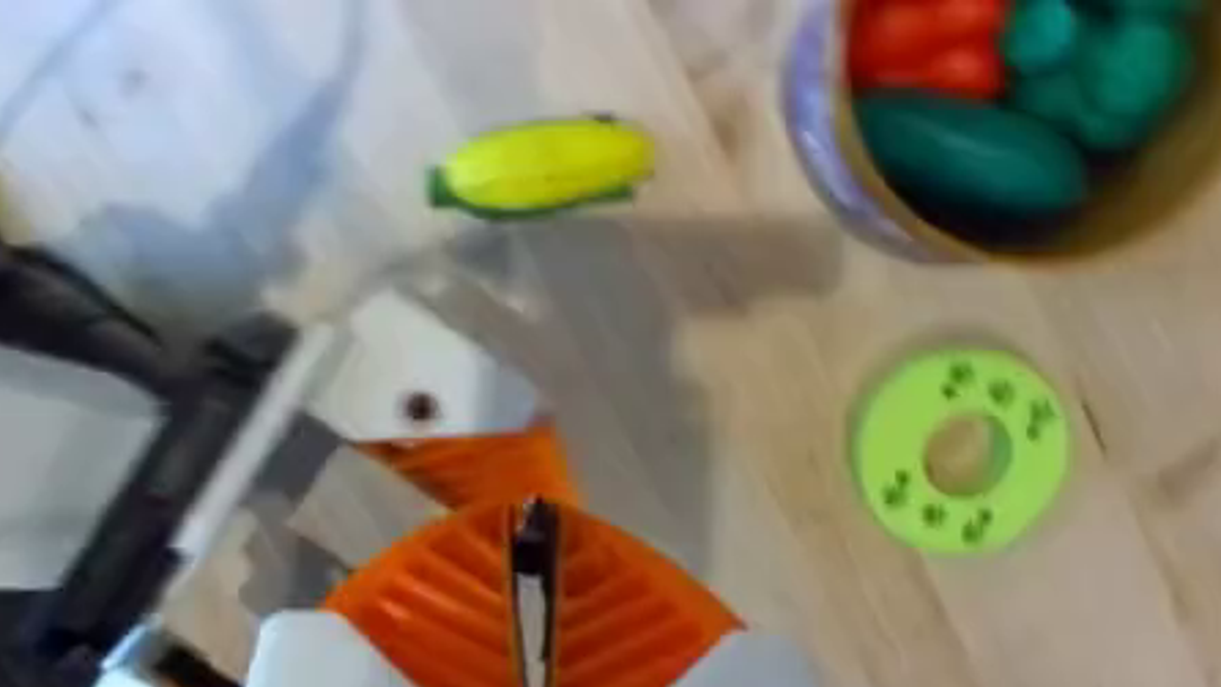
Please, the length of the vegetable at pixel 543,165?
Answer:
roughly 8.9 cm
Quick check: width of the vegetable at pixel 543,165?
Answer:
roughly 3.5 cm
